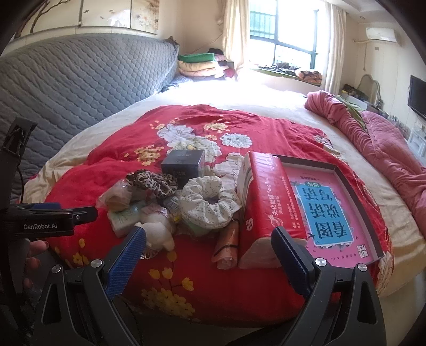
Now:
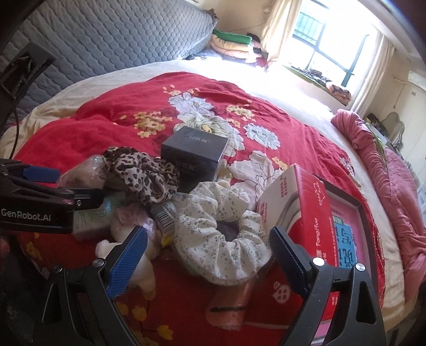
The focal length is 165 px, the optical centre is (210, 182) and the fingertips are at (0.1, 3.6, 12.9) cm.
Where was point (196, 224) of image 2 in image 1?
[189, 197]
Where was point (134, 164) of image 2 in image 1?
[148, 177]
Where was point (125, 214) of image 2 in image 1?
[148, 209]
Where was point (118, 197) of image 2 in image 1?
[140, 204]
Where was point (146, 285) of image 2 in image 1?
[168, 244]
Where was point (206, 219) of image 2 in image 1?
[195, 194]
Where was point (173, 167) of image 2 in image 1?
[171, 175]
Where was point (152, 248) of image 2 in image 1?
[169, 224]
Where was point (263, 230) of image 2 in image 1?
[236, 197]
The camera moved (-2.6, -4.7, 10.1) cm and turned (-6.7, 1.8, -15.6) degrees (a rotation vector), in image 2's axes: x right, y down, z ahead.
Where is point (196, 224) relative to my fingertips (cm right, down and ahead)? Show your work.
Match in image 1: (189, 197)
Lens distortion: small
Without the rotation = (189, 197) rotated by (6.7, -1.8, 15.6) degrees = (183, 171)
Disparity in y = 171 - 224 = -53 px
Pixels from centre = 171 - 182 = -11 px
Depth = (focal length × move down - pixels from centre × move ahead) / disparity = (165 × (-4.7) - (-11) × 10.1) / (-53) = (-775.5 - (-111.1)) / (-53) = -664.4 / (-53) = 12.5 cm
Right of the camera = (x - centre x) × depth / focal length = (196 - 210) × 12.5 / 165 = -1.1 cm
Down from the camera = (y - centre y) × depth / focal length = (224 - 182) × 12.5 / 165 = 3.2 cm
From the fingertips = (right, down, depth) - fingertips = (-1.1, 3.2, 12.5) - (0.1, 3.6, 12.9) = (-1.2, -0.4, -0.4) cm
Would closing now pinch that exact spot? yes
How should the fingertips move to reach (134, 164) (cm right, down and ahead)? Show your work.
Match in image 1: (148, 177)
Lens distortion: small
Without the rotation = (148, 177) rotated by (6.7, -1.8, 15.6) degrees = (147, 140)
Disparity in y = 140 - 164 = -24 px
Pixels from centre = 140 - 182 = -42 px
Depth = (focal length × move down - pixels from centre × move ahead) / disparity = (165 × (-4.7) - (-42) × 10.1) / (-24) = (-775.5 - (-424.2)) / (-24) = -351.3 / (-24) = 14.6 cm
Right of the camera ≈ -7.3 cm
Down from the camera ≈ -1.7 cm
From the fingertips = (right, down, depth) - fingertips = (-7.3, -1.7, 14.6) - (0.1, 3.6, 12.9) = (-7.4, -5.3, 1.7) cm
Would closing now pinch that exact spot? no
